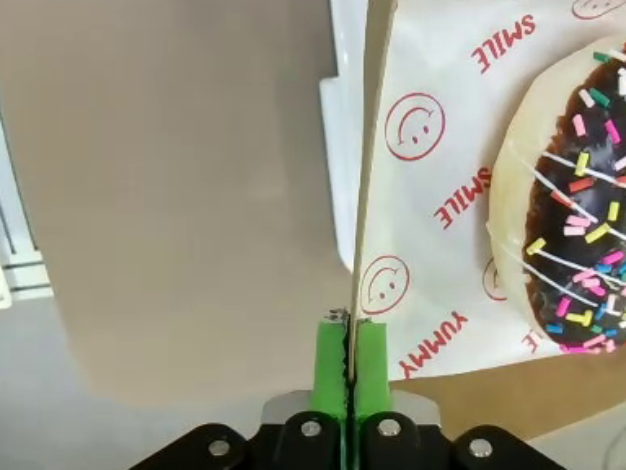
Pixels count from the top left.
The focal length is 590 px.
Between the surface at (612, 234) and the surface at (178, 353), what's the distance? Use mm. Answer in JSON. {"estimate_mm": 463}
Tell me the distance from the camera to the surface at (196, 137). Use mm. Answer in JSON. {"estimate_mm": 459}
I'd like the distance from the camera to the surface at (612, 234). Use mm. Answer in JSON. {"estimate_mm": 139}
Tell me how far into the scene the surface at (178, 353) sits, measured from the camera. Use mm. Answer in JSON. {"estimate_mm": 541}
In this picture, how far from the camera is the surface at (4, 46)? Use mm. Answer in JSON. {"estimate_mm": 406}
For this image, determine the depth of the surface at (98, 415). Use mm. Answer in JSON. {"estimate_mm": 1633}
